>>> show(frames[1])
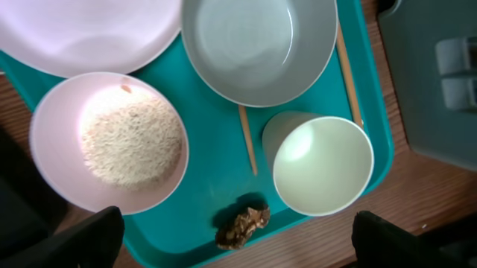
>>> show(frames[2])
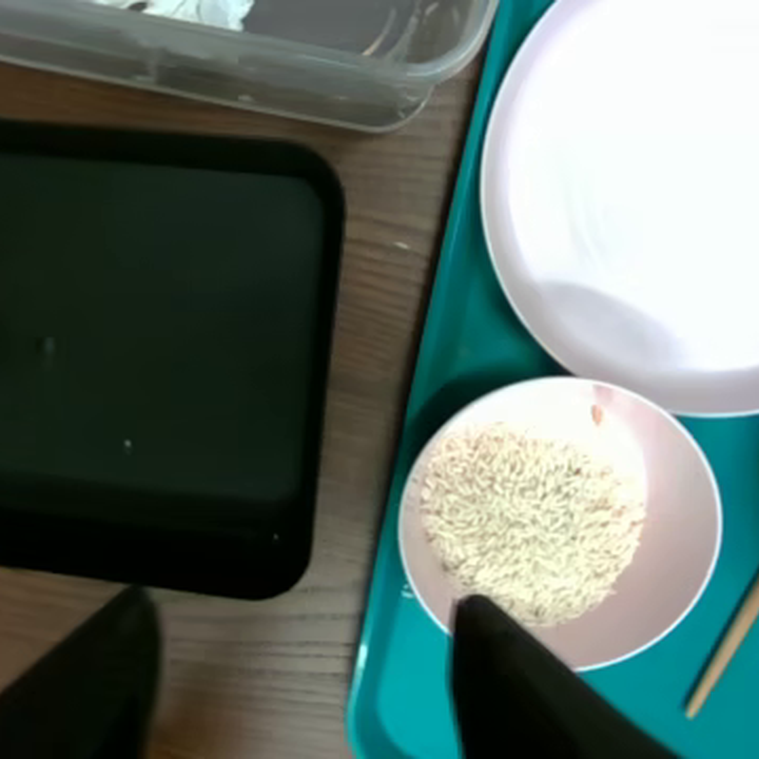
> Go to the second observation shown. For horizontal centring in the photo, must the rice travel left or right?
left
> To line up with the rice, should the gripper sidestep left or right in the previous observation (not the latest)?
left
